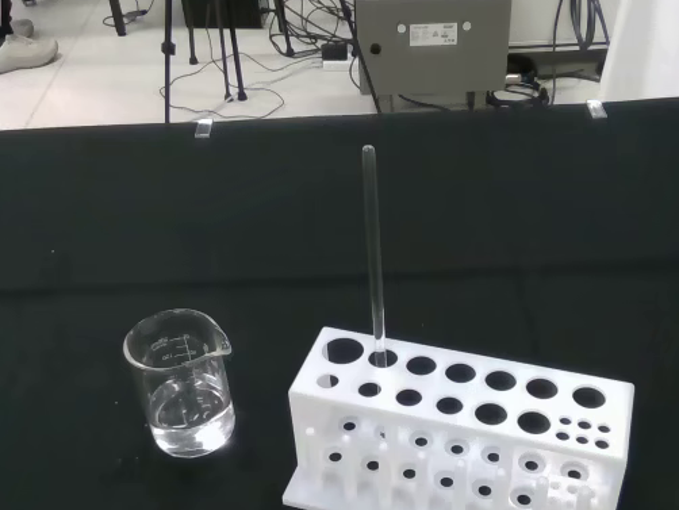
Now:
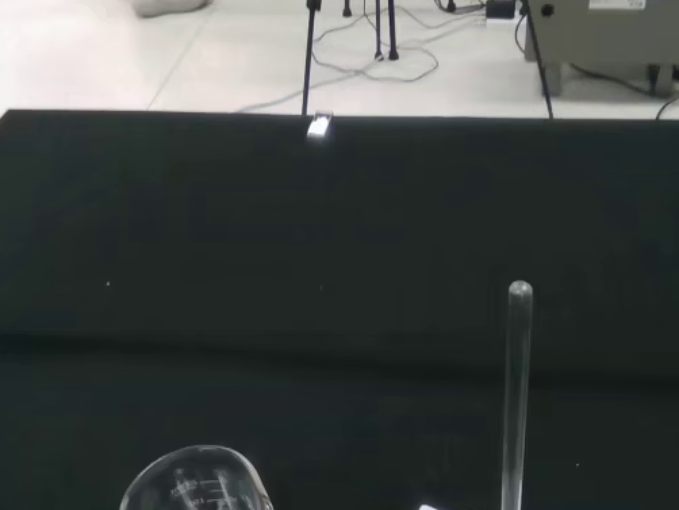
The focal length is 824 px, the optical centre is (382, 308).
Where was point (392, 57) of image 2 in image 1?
[241, 98]
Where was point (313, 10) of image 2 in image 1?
[168, 54]
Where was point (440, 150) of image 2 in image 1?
[302, 141]
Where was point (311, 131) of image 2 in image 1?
[198, 133]
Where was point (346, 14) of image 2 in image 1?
[193, 62]
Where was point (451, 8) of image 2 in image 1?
[290, 53]
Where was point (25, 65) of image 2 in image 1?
out of view
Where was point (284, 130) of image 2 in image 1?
[173, 134]
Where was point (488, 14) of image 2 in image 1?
[324, 56]
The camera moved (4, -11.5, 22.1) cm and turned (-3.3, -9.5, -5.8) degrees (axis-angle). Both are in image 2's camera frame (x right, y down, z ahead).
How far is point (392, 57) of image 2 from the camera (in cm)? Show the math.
In image 1: (241, 98)
Lens distortion: small
Without the rotation = (241, 98) rotated by (3.3, 9.5, 5.8) degrees = (402, 43)
Disparity in y = 43 − 57 = -14 px
Pixels from centre = 43 − 308 = -265 px
Depth = (focal length × move down − pixels from centre × move ahead) / disparity = (824 × (-11.5) − (-265) × 22.1) / (-14) = (-9476 − (-5856.5)) / (-14) = -3619.5 / (-14) = 258.5 cm
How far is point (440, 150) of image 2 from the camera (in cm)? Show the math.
In image 1: (302, 141)
Lens distortion: small
Without the rotation = (302, 141) rotated by (3.3, 9.5, 5.8) degrees = (459, 91)
Disparity in y = 91 − 150 = -59 px
Pixels from centre = 91 − 308 = -217 px
Depth = (focal length × move down − pixels from centre × move ahead) / disparity = (824 × (-11.5) − (-217) × 22.1) / (-59) = (-9476 − (-4795.7)) / (-59) = -4680.3 / (-59) = 79.3 cm
